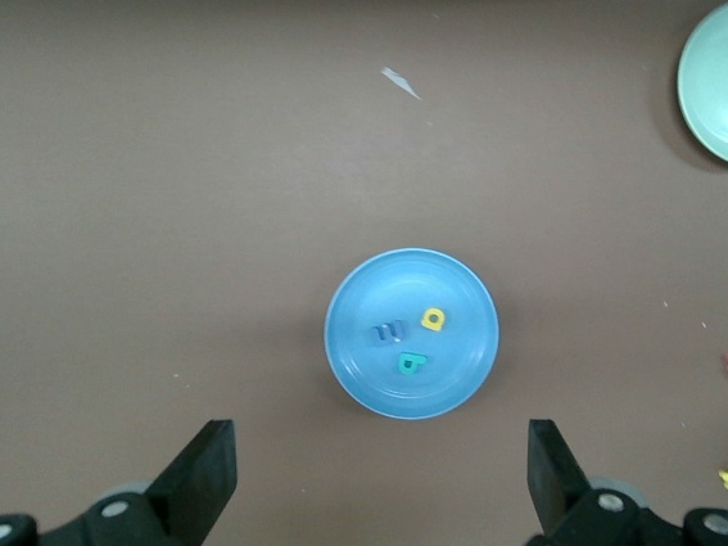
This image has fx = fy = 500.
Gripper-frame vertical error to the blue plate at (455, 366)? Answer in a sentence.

In the tool frame, the vertical correction needed to align with the blue plate at (455, 366) is 12.1 cm down.

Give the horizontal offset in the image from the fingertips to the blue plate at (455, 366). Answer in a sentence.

To be in line with the blue plate at (455, 366), the fingertips should slide 5.7 cm right.

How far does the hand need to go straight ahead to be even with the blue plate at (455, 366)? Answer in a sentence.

The fingertips would draw even with the blue plate at (455, 366) after a forward move of 41.6 cm.

